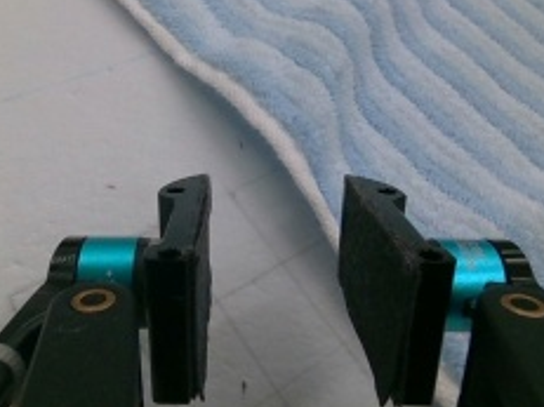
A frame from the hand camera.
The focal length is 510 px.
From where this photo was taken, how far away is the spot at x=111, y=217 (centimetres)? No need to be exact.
That's 12cm.
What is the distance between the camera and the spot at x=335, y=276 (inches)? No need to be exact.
5in.
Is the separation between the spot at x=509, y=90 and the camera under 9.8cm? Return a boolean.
False
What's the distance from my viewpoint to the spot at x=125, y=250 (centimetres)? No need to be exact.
Somewhere near 8cm.
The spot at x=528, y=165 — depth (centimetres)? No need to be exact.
Approximately 16cm.
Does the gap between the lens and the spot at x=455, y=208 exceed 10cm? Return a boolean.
True
